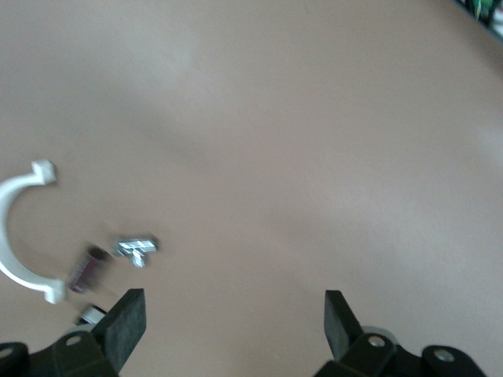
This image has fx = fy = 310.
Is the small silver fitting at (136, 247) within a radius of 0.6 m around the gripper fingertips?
Yep
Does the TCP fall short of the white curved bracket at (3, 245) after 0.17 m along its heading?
Yep
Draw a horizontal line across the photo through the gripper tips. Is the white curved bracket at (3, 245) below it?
Nope.
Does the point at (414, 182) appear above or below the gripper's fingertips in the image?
The point at (414, 182) appears above the gripper's fingertips in the image.
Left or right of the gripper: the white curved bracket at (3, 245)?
Confirmed: left.
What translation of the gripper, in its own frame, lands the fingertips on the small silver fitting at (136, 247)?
It's 0.153 m left, 0.036 m down and 0.253 m forward in the gripper's frame.
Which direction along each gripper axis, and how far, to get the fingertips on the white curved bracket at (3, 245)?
Using the gripper's own axes, the move from the fingertips to the white curved bracket at (3, 245) is 0.352 m left, 0.039 m down and 0.269 m forward.
